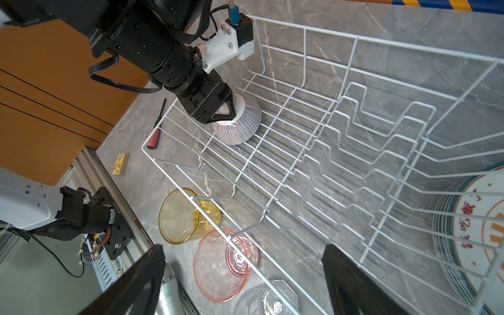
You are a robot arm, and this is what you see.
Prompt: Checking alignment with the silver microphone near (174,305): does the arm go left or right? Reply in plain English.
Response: In the photo, the silver microphone near (174,305) is found to the left of the gripper.

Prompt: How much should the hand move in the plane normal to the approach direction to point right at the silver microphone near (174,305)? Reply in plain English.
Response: The alignment correction needed for the silver microphone near (174,305) in the end effector's frame is 4.9 in to the left and 10.8 in down.

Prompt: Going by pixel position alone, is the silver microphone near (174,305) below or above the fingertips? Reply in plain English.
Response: In the photo, the silver microphone near (174,305) is below the fingertips.

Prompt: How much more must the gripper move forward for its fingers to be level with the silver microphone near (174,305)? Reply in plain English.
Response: Measured along the approach axis, the fingertips are short of the silver microphone near (174,305) by 4.0 in.

